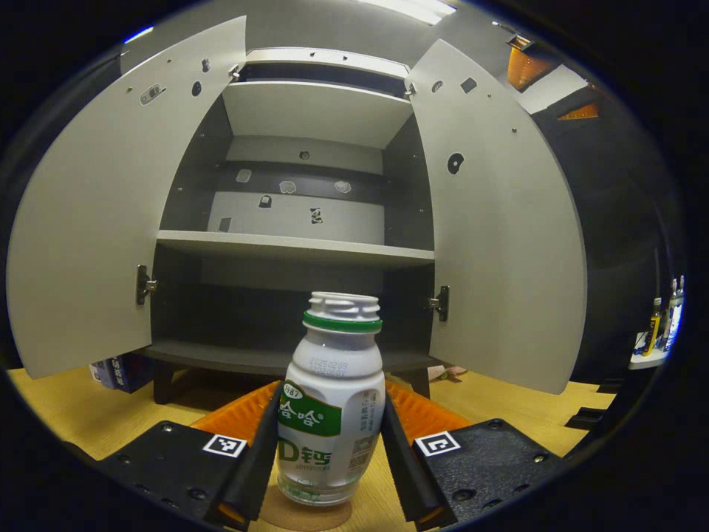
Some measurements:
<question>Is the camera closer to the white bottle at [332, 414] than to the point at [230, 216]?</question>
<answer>Yep</answer>
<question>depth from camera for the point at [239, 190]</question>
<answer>Roughly 56.0 centimetres</answer>
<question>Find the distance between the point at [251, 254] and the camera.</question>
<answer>Roughly 40.9 centimetres</answer>
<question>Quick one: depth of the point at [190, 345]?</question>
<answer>Roughly 30.5 centimetres</answer>
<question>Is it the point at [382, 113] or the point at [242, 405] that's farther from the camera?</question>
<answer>The point at [382, 113]</answer>
